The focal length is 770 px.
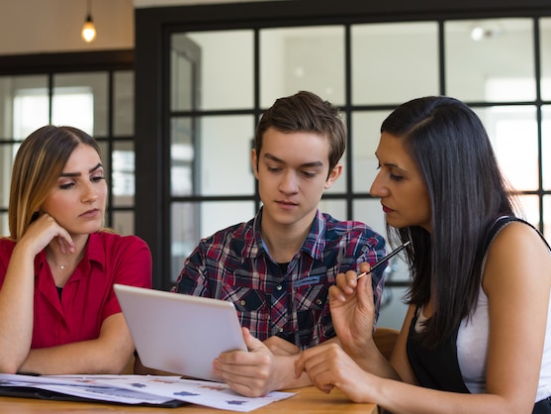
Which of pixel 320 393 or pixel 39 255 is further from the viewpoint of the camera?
pixel 39 255

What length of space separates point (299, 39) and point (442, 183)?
2.80 metres

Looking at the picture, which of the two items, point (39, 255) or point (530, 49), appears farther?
point (530, 49)

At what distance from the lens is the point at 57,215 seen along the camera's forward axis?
1.96 m

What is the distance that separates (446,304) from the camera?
1499 mm

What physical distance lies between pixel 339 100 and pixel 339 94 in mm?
34

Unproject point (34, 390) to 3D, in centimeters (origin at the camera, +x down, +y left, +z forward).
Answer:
(34, 45, 142)

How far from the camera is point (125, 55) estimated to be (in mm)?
4617

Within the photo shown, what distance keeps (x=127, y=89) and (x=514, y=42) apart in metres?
2.29

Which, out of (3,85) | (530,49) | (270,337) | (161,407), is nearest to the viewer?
(161,407)

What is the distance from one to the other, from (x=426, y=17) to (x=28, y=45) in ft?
7.95

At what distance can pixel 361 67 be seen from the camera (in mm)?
4107

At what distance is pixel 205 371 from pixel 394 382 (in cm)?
35

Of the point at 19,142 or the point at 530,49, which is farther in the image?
the point at 19,142

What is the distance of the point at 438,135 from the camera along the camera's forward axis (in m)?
1.50

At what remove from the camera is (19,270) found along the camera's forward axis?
1.81 m

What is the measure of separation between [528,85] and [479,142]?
2.69m

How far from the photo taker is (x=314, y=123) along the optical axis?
186 cm

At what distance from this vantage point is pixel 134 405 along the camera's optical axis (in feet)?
4.31

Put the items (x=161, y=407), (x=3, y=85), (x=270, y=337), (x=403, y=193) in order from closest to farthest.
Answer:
(x=161, y=407)
(x=403, y=193)
(x=270, y=337)
(x=3, y=85)

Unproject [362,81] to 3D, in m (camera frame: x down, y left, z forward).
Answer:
(-0.67, -0.46, 4.10)

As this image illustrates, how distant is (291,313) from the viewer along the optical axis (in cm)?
192

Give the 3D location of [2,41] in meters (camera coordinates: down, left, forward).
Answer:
(-1.03, 1.69, 4.77)
